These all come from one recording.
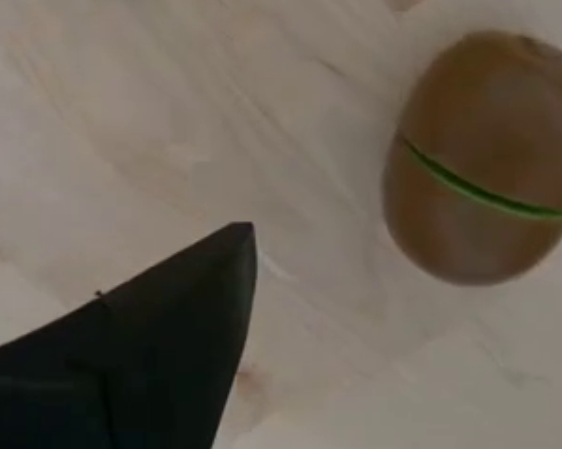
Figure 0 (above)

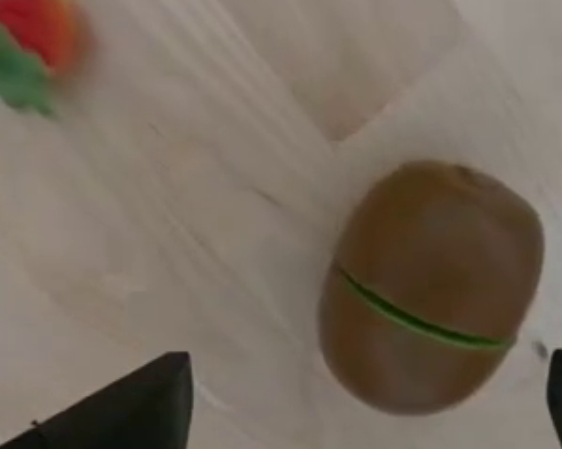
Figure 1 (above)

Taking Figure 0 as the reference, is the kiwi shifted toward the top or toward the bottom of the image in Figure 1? toward the bottom
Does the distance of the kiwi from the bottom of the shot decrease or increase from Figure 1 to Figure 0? increase
